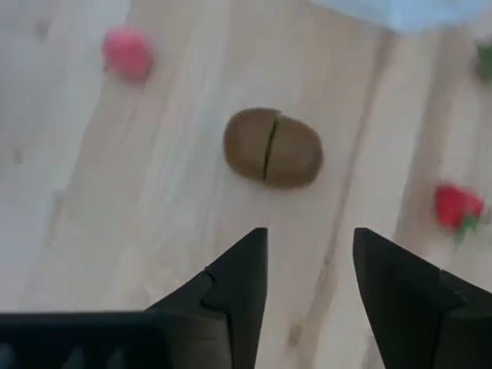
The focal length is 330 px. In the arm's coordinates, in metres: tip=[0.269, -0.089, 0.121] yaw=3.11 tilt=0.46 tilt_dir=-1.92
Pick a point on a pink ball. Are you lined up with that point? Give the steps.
Pink ball: pixel (127, 46)
Where the gripper would land: (270, 230)
Gap right in the image ≈ -0.099 m
Gap up in the image ≈ 0.123 m
Image right, in the arm's axes = (cos(yaw), sin(yaw)) = (cos(3.11), sin(3.11)) = (-1.000, 0.032)
Image up, in the arm's axes = (-sin(yaw), cos(yaw)) = (-0.032, -1.000)
Move = gap right × image right + gap up × image up = -0.099 × (-1.000, 0.032) + 0.123 × (-0.032, -1.000) = (0.095, -0.126) m
Goal = tip + move = (0.269, -0.089) + (0.095, -0.126) = (0.364, -0.215) m
Length of the move = √(0.095² + (-0.126)²) = 0.158 m
Lined up (within 0.02 m)? 0.158 ≥ 0.02, so no
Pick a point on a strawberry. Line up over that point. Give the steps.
Strawberry: pixel (459, 203)
Where the gripper would land: (270, 230)
Gap right in the image ≈ 0.129 m
Gap up in the image ≈ 0.019 m
Image right, in the arm's axes = (cos(yaw), sin(yaw)) = (cos(3.11), sin(3.11)) = (-1.000, 0.032)
Image up, in the arm's axes = (-sin(yaw), cos(yaw)) = (-0.032, -1.000)
Move = gap right × image right + gap up × image up = 0.129 × (-1.000, 0.032) + 0.019 × (-0.032, -1.000) = (-0.130, -0.015) m
Goal = tip + move = (0.269, -0.089) + (-0.130, -0.015) = (0.139, -0.104) m
Length of the move = √((-0.130)² + (-0.015)²) = 0.131 m
Lined up to begin with (within 0.02 m)? 0.131 ≥ 0.02, so no
